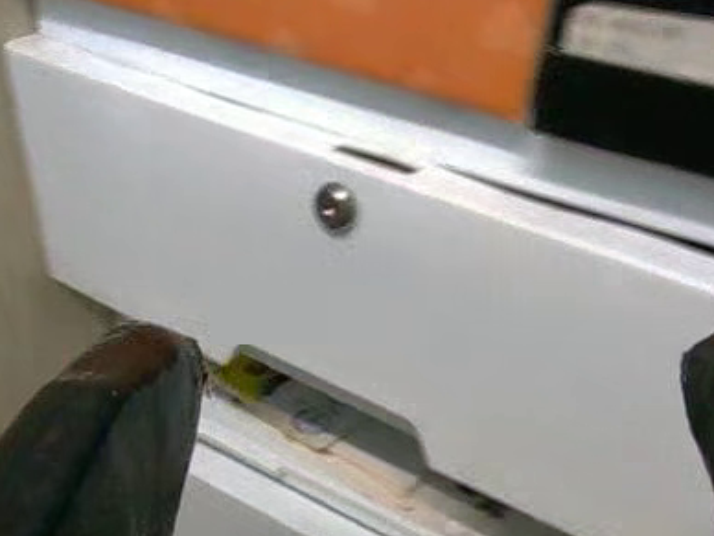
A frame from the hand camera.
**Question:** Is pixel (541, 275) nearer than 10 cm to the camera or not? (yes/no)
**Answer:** No

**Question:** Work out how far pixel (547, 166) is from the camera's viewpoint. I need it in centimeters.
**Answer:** About 28.3 cm

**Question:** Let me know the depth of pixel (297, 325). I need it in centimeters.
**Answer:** About 36.4 cm

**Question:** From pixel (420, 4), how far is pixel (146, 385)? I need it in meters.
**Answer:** About 0.231 m

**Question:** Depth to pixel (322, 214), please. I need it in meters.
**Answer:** About 0.322 m

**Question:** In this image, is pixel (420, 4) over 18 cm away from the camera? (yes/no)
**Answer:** Yes

